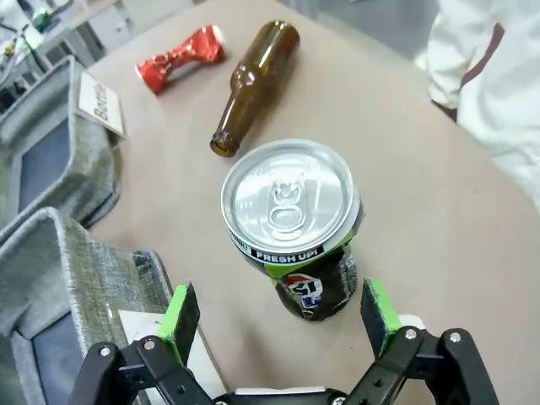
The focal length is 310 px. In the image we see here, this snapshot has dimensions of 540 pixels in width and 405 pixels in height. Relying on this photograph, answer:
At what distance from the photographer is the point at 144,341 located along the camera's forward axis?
0.09 metres

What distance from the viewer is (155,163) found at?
0.33m

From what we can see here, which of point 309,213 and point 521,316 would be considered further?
point 521,316

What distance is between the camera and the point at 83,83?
1.104ft

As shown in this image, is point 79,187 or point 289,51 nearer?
point 79,187

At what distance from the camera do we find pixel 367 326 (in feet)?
0.41

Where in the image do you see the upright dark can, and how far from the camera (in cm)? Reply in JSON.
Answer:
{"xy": [290, 224], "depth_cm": 11.6}

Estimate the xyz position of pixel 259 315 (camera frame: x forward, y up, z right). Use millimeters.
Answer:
(225, -81, -9)

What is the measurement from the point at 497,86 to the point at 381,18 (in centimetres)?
214.7

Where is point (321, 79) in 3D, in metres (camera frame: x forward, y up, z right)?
(0.334, 0.150, 0.059)

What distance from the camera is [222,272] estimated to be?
24.9 centimetres

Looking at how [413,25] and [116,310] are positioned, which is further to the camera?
[413,25]

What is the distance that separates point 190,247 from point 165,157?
11.9 centimetres

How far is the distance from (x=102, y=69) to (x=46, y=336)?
1.561 feet

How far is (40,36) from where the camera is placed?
4.083 feet

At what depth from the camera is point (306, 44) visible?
375mm

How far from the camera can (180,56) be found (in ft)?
1.18

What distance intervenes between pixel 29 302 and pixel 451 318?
0.40m
